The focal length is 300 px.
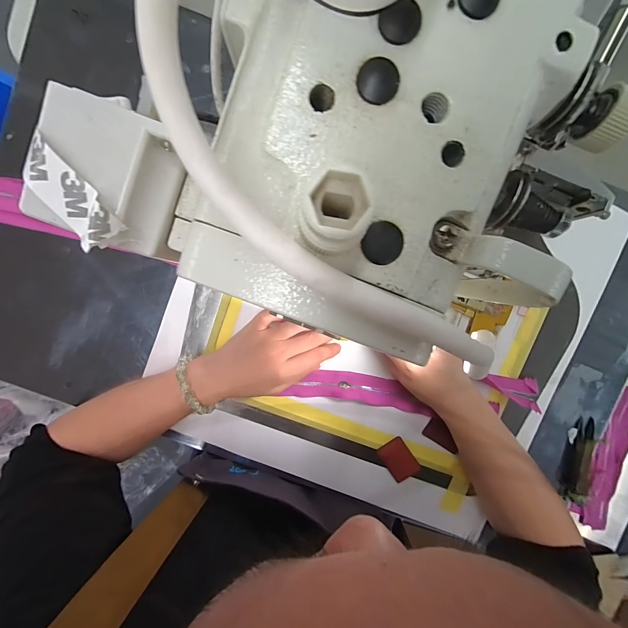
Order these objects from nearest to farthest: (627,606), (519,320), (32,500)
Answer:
(32,500), (519,320), (627,606)

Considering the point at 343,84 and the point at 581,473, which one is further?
the point at 581,473

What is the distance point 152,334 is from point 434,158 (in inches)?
13.93

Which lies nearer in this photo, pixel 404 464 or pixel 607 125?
pixel 607 125

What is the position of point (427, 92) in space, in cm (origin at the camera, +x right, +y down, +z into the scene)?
(3.2, -6.4, 8.7)

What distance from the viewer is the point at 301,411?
1.203 ft

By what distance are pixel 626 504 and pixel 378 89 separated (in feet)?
3.409

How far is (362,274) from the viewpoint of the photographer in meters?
0.091

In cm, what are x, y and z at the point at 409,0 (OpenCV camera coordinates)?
(2.6, -8.7, 8.4)

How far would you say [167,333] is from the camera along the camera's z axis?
0.354 meters

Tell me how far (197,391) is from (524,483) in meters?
0.351

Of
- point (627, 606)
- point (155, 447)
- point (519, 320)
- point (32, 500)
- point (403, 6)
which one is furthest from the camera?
point (627, 606)

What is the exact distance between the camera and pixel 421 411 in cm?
36.3

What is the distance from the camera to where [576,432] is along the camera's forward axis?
0.370 metres

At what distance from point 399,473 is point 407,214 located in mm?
366

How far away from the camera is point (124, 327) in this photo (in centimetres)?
35.3

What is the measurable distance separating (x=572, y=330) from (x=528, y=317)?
54mm

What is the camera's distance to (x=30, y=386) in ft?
1.188

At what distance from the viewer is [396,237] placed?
0.091m

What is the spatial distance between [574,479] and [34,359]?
2.183ft

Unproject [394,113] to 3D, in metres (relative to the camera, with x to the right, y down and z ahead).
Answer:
(0.023, -0.058, 0.087)

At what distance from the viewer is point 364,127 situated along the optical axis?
0.287 ft

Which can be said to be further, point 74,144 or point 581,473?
point 581,473
